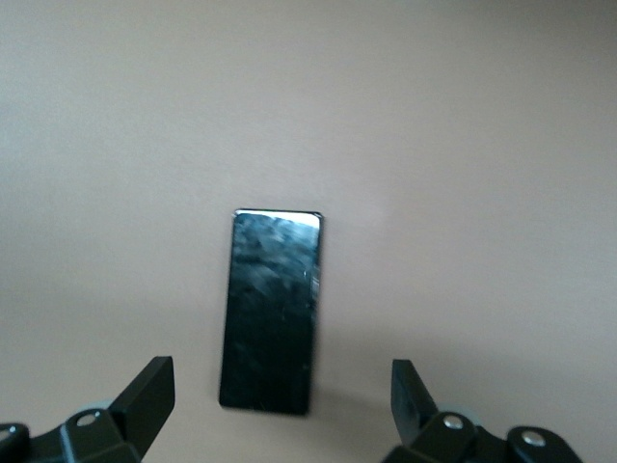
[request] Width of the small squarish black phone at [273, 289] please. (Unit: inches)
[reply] About 3 in.
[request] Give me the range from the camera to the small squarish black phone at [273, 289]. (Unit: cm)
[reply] About 29 cm.
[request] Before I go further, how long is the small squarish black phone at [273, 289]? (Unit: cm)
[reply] About 16 cm.
